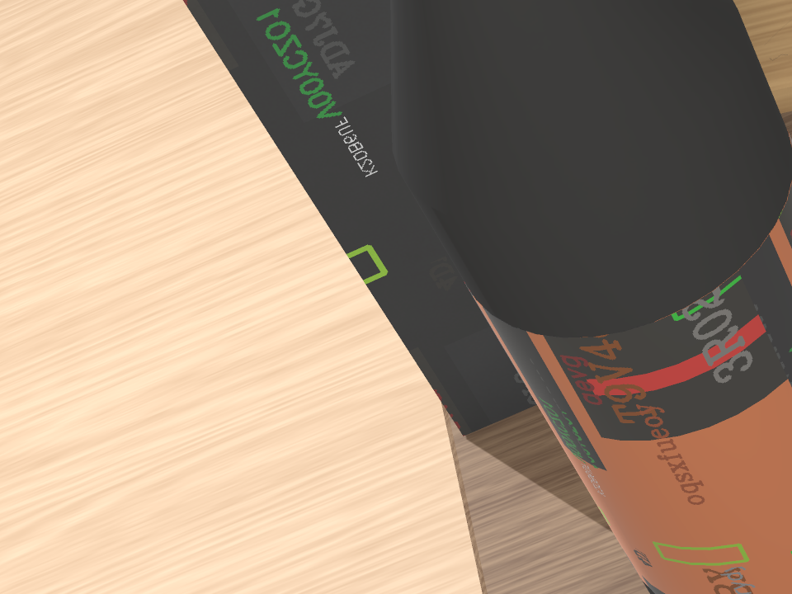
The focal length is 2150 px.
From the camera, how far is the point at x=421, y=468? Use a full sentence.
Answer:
From the look of it, the point at x=421, y=468 is 160.6 cm from the camera.
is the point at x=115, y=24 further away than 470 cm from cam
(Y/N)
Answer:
N
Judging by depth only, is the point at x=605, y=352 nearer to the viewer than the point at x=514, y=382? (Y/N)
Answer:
Y
